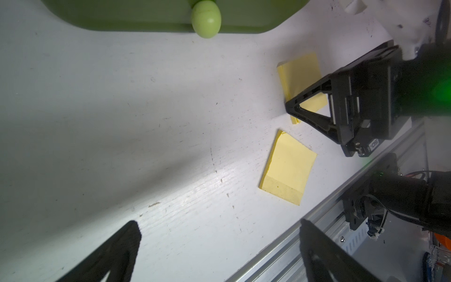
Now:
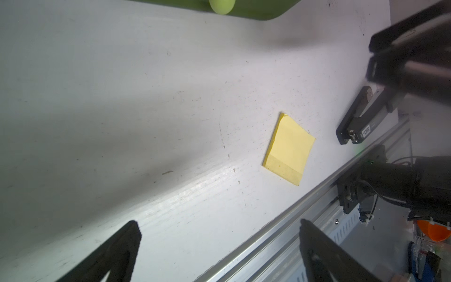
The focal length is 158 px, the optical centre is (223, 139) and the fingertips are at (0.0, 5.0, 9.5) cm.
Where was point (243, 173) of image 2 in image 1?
[238, 197]
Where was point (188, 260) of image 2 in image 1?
out of view
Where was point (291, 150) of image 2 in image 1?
[290, 168]
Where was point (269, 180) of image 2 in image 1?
[266, 202]
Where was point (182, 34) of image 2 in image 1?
[166, 58]
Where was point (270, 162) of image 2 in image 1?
[267, 183]
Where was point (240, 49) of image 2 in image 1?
[232, 66]
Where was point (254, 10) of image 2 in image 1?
[245, 25]
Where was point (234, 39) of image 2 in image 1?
[224, 57]
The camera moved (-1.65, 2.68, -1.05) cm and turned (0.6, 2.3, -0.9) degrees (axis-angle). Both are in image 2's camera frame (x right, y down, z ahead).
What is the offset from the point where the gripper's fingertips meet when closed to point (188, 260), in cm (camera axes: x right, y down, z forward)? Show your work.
Match in image 1: out of view, so can't triangulate
Depth by eye ~ 16.8 cm
Right of the camera ~ -3.7 cm
Down from the camera ~ 12.1 cm
Offset = (right, down, depth) - fingertips = (-3.7, 12.1, 16.8) - (0.0, 5.0, 9.5) = (-3.7, 7.1, 7.3) cm
Between the fingers? no
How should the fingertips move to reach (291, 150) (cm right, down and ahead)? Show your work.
Match in image 1: (290, 168)
Lens distortion: small
With the camera's turn undone = (290, 168) rotated by (-0.6, -2.3, 0.9) degrees = (282, 170)
Parallax in y = 170 - 150 = 20 px
Pixels from centre = 170 - 139 = 31 px
Depth = (focal length * move down - pixels from centre * move ahead) / parallax = (158 * 2.68 - 31 * (-1.05)) / 20 = (423.44 - (-32.55)) / 20 = 455.99 / 20 = 22.8 cm
Right of the camera = (x - centre x) * depth / focal length = (291 - 223) * 22.8 / 158 = 9.8 cm
Down from the camera = (y - centre y) * depth / focal length = (150 - 139) * 22.8 / 158 = 1.6 cm
Offset = (right, down, depth) - fingertips = (9.8, 1.6, 22.8) - (0.0, 5.0, 9.5) = (9.8, -3.4, 13.3) cm
Between the fingers? no
